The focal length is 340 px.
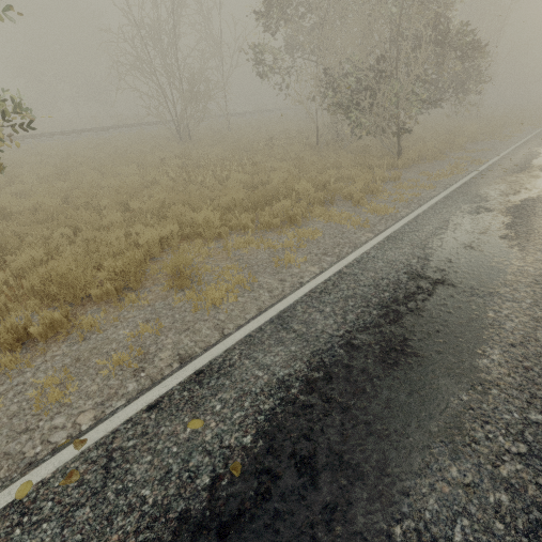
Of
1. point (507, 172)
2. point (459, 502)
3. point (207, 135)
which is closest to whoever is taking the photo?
point (459, 502)

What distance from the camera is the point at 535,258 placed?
5545 mm

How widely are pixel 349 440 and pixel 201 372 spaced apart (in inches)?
69.8

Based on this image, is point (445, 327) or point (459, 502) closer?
point (459, 502)

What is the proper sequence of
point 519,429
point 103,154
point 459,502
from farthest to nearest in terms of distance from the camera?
point 103,154 → point 519,429 → point 459,502

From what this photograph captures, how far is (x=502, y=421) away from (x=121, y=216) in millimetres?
9097

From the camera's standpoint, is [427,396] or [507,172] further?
[507,172]

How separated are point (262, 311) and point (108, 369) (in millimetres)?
2086

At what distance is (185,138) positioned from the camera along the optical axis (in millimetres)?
22281

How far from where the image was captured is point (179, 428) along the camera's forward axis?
330 centimetres

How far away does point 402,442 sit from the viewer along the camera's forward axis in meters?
2.91

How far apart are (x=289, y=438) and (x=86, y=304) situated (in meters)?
4.23

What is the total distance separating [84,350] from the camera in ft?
15.4

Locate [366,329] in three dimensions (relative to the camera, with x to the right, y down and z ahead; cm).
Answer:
(121, 73, 429)

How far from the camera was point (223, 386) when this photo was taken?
12.2ft

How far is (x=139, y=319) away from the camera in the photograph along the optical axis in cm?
524

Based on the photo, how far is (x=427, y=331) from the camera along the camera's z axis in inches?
163

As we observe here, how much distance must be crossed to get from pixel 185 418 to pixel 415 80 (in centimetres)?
1562

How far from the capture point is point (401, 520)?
2.41 metres

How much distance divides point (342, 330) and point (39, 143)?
26.2m

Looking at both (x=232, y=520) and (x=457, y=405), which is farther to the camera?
(x=457, y=405)

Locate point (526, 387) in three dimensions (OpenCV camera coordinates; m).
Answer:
(2.51, 1.14, 3.28)

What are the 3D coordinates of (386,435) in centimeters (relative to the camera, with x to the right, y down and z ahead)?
(101, 142, 298)
